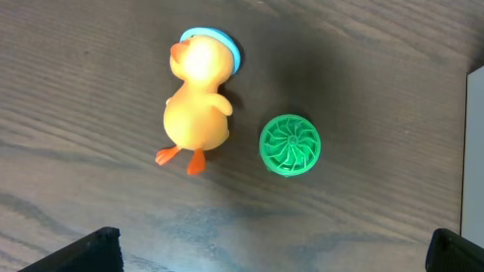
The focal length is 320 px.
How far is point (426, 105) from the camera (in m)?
0.318
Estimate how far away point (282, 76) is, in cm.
30.9
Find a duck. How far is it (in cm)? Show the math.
Location: (204, 60)
Opposite edges: (189, 174), (209, 27)
Apparent size = sqrt((209 - 189)^2 + (174 - 27)^2) = 148 px
True size: about 11.9 cm
Distance from the camera = focal length * true size / apparent size = 320 * 11.9 / 148 = 25.7 cm
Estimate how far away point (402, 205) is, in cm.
29.2
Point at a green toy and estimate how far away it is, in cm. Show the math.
Location: (290, 137)
Opposite edges: (259, 145), (320, 145)
Apparent size = 320 - 259 = 61 px
True size: about 5.1 cm
Distance from the camera = focal length * true size / apparent size = 320 * 5.1 / 61 = 26.8 cm
